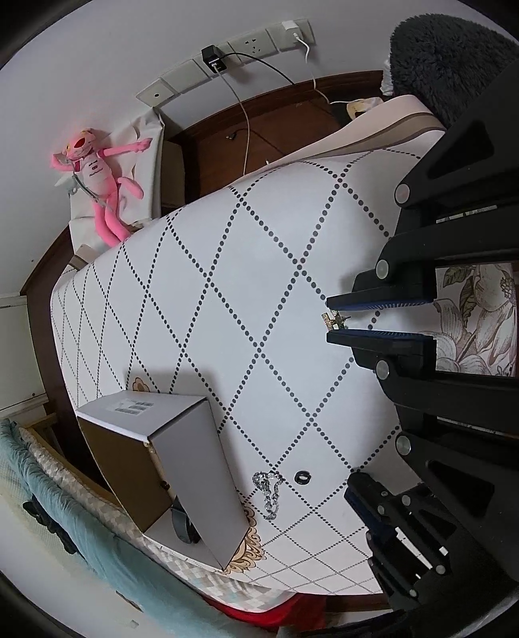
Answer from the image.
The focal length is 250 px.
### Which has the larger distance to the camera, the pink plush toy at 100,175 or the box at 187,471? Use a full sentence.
In terms of distance to the camera, between the pink plush toy at 100,175 and the box at 187,471 the larger belongs to the pink plush toy.

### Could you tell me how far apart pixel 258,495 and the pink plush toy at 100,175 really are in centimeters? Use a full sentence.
A string stretched from pixel 258,495 to the pink plush toy at 100,175 would measure 77.6 cm.

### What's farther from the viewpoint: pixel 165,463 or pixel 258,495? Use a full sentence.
Measured from the camera, the farther of pixel 165,463 and pixel 258,495 is pixel 258,495.

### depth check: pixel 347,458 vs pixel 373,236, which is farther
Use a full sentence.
Between pixel 347,458 and pixel 373,236, the one lying at greater depth is pixel 347,458.

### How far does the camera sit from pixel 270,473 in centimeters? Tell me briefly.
Pixel 270,473 sits 18.3 cm from the camera.

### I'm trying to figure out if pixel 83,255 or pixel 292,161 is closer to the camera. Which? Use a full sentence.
When pixel 83,255 and pixel 292,161 are compared by distance to the camera, the closer is pixel 292,161.

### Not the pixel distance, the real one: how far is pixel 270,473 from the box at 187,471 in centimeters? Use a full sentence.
Between pixel 270,473 and the box at 187,471, the distance is 7.4 cm.

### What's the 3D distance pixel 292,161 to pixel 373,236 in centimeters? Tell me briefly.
distance from pixel 292,161 to pixel 373,236 is roughly 10.7 cm

